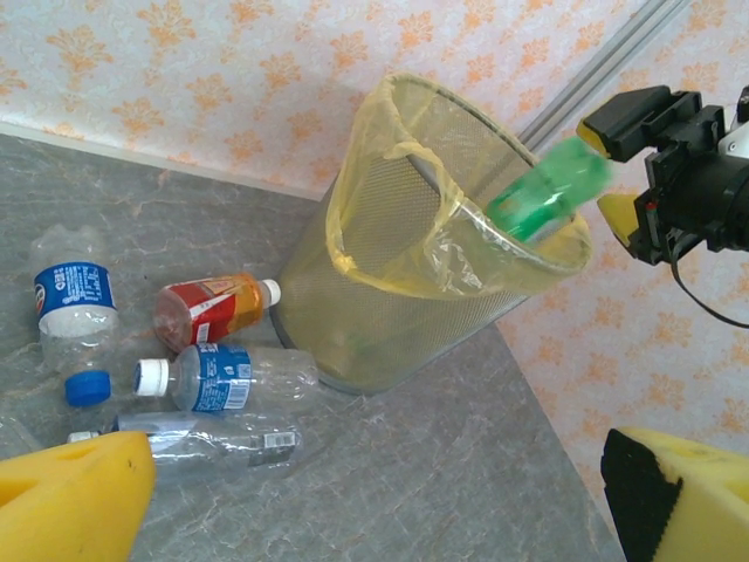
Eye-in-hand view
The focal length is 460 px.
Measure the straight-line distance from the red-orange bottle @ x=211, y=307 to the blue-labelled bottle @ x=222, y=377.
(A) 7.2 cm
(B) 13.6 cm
(A) 7.2 cm
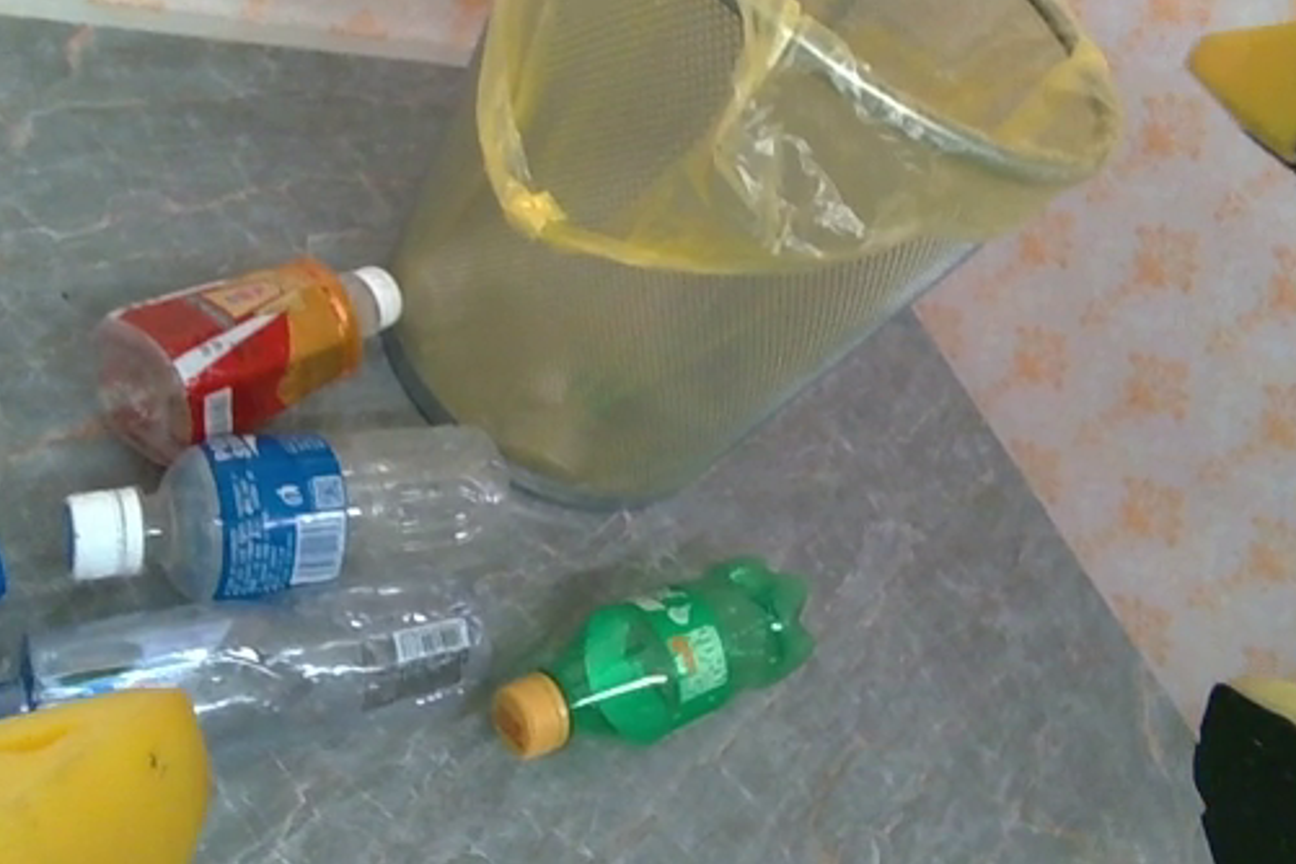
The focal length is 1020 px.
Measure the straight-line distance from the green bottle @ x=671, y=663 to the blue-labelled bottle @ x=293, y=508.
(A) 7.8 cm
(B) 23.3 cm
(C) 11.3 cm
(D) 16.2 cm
(D) 16.2 cm
